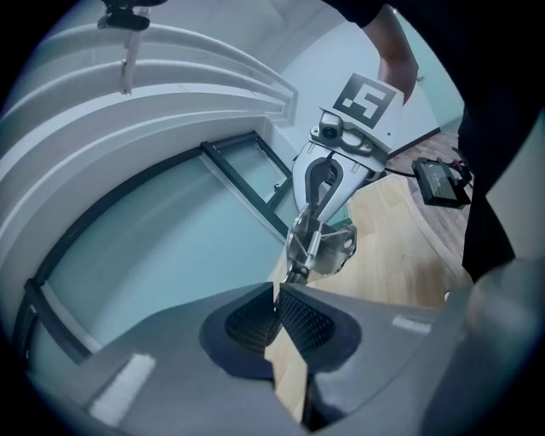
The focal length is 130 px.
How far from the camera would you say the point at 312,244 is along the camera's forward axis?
0.395 ft

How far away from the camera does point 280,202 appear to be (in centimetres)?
153.3

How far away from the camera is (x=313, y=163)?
0.496 feet

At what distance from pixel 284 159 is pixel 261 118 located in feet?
2.124

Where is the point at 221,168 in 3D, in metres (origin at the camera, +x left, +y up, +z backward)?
(0.477, 0.460, -1.078)

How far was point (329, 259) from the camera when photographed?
118 millimetres

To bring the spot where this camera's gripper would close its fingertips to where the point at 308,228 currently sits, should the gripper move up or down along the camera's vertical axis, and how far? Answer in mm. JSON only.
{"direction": "up", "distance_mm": 43}

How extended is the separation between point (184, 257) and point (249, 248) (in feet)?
1.672

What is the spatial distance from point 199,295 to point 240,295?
882 mm

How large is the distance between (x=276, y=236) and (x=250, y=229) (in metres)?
0.305

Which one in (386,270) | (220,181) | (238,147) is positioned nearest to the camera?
(386,270)

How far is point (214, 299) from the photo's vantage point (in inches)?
2.56

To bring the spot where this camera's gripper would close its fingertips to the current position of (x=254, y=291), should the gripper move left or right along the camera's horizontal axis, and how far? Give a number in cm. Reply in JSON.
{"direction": "left", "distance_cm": 2.3}

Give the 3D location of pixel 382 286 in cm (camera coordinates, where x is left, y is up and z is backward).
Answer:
(-29.0, -18.3, -25.8)

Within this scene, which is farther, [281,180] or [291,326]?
[281,180]

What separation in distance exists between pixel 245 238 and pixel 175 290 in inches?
25.66

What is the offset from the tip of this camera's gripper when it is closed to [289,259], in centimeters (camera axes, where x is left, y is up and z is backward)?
(-0.6, 1.7, -0.1)

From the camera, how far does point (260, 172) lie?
1511 mm

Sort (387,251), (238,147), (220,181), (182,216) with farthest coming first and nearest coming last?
1. (238,147)
2. (220,181)
3. (182,216)
4. (387,251)

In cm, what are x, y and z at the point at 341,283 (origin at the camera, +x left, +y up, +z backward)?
(-21.9, -21.0, -36.2)

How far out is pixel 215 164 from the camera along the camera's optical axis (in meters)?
1.076

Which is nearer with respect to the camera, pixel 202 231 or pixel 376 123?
pixel 376 123

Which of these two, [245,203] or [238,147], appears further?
[238,147]

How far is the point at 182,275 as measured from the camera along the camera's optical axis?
66.8 cm

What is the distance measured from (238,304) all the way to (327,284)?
430mm

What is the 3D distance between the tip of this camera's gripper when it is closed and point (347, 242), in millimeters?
73

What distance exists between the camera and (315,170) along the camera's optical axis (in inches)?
6.29
